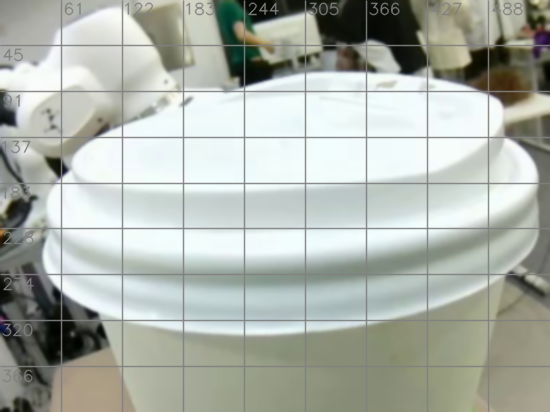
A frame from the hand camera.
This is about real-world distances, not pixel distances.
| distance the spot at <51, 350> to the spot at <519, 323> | 2.10 meters |
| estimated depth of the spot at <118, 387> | 0.80 meters |
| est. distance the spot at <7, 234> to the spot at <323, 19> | 5.43 meters |
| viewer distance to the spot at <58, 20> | 5.65 meters |
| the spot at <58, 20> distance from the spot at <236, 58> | 2.80 meters |
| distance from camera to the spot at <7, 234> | 2.17 meters |
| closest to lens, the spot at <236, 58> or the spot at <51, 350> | the spot at <51, 350> |
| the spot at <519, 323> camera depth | 2.02 meters |
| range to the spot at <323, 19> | 6.55 meters |
